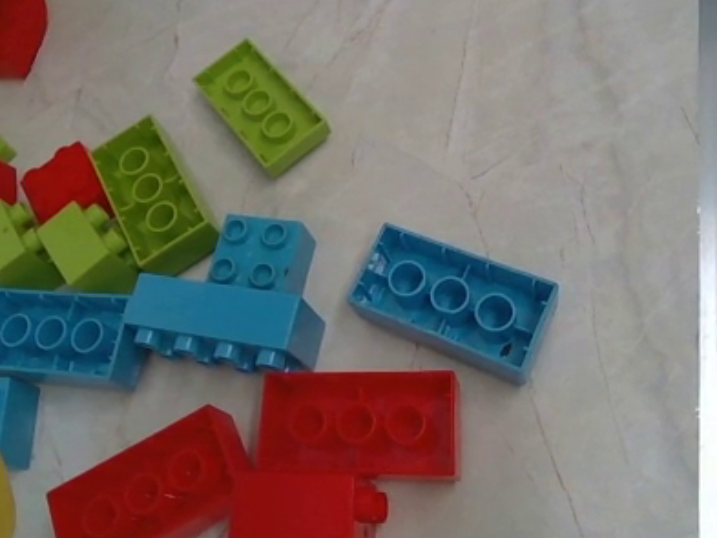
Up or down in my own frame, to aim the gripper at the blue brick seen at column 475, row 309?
To aim directly at the blue brick seen at column 475, row 309, the end effector must shift, in its own frame, down.
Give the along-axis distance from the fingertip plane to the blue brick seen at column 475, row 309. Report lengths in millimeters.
Roughly 130 mm.
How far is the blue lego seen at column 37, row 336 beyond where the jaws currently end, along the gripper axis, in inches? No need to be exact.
Approximately 6 in.
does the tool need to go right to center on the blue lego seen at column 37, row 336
no
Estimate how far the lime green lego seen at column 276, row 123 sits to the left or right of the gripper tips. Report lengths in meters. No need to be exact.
For the lime green lego seen at column 276, row 123: 0.04 m left.
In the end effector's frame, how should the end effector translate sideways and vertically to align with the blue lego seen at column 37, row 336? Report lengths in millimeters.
To line the gripper up with the blue lego seen at column 37, row 336 in its own frame, it should move 122 mm left and 85 mm down.
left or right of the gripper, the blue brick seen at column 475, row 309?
Right for the blue brick seen at column 475, row 309.
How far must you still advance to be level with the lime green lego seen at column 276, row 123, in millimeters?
I'd say 222 mm.
